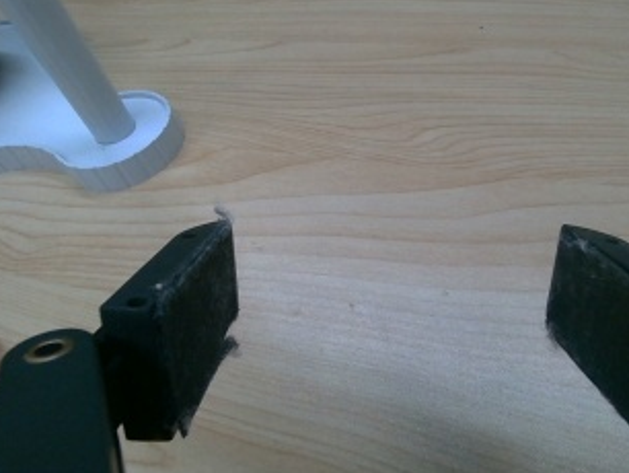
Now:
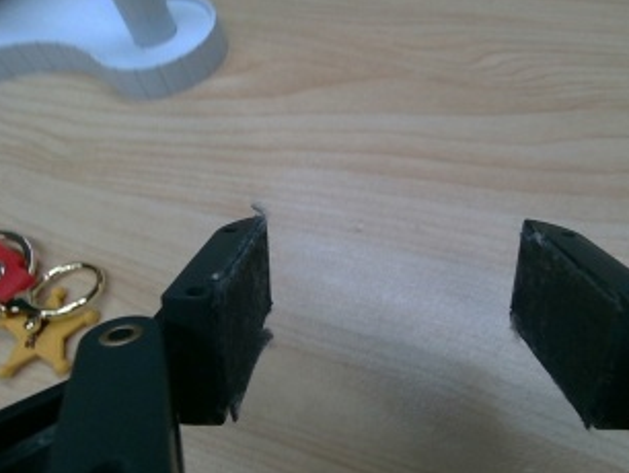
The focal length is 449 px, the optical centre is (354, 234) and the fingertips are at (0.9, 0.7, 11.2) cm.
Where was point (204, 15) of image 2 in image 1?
[160, 110]
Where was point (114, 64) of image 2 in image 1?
[75, 162]
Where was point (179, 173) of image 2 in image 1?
[134, 265]
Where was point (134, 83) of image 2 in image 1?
[94, 178]
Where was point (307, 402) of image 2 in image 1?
out of view
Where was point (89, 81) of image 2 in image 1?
[56, 178]
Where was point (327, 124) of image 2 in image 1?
[272, 208]
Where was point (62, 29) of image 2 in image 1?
[31, 133]
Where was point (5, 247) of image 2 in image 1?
out of view
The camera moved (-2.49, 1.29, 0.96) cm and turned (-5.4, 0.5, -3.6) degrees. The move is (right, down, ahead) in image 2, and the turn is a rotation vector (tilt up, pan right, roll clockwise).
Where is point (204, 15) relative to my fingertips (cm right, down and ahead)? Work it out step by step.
Same point in image 1: (160, 110)
Lens distortion: small
With the camera's turn undone = (160, 110) rotated by (5.4, -0.5, 3.6) degrees = (159, 50)
Parallax in x = 159 - 204 = -45 px
Pixels from centre = 159 - 354 = -195 px
Depth = (focal length * move right - pixels from centre * move ahead) / parallax = (449 * (-2.49) - (-195) * 0.96) / (-45) = (-1118.01 - (-187.2)) / (-45) = -930.81 / (-45) = 20.7 cm
Right of the camera = (x - centre x) * depth / focal length = (204 - 354) * 20.7 / 449 = -6.9 cm
Down from the camera = (y - centre y) * depth / focal length = (15 - 234) * 20.7 / 449 = -10.1 cm
From the fingertips = (right, down, depth) - fingertips = (-6.9, -10.1, 20.7) - (0.9, 0.7, 11.2) = (-7.8, -10.8, 9.5) cm
Would closing now pinch that exact spot? no
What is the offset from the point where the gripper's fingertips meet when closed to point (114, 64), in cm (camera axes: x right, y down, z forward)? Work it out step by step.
Same point in image 1: (75, 162)
Lens distortion: small
With the camera's turn undone = (75, 162) rotated by (5.4, -0.5, 3.6) degrees = (70, 99)
Parallax in x = 70 - 114 = -44 px
Pixels from centre = 70 - 354 = -284 px
Depth = (focal length * move right - pixels from centre * move ahead) / parallax = (449 * (-2.49) - (-284) * 0.96) / (-44) = (-1118.01 - (-272.64)) / (-44) = -845.37 / (-44) = 19.2 cm
Right of the camera = (x - centre x) * depth / focal length = (114 - 354) * 19.2 / 449 = -10.3 cm
Down from the camera = (y - centre y) * depth / focal length = (64 - 234) * 19.2 / 449 = -7.3 cm
From the fingertips = (right, down, depth) - fingertips = (-10.3, -7.3, 19.2) - (0.9, 0.7, 11.2) = (-11.2, -8.0, 8.0) cm
Would closing now pinch that exact spot? no
